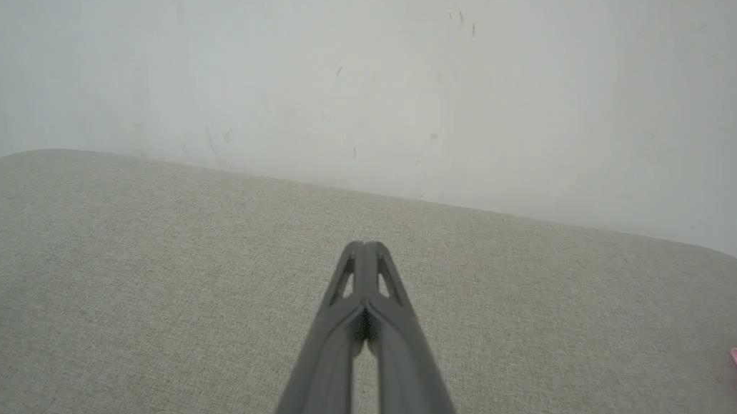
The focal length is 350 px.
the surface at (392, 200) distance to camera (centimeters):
44.7
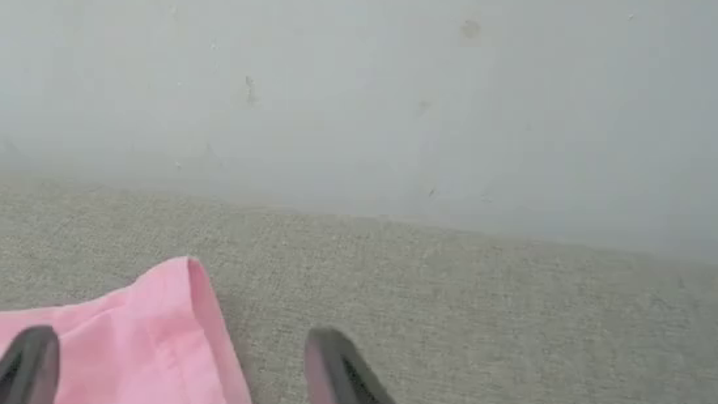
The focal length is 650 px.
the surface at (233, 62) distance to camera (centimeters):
40.4
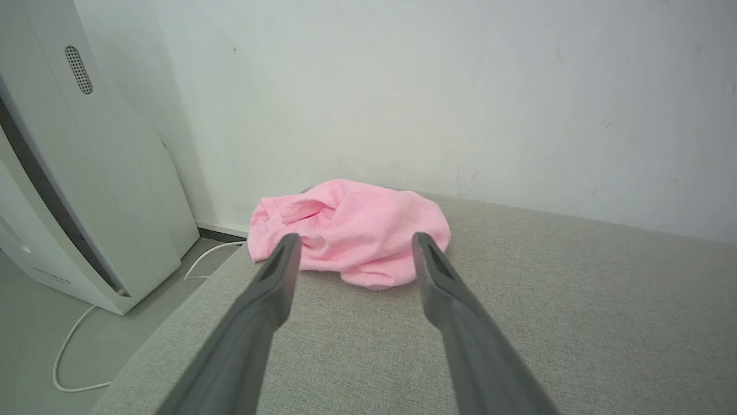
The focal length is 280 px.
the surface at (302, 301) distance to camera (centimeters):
28.9
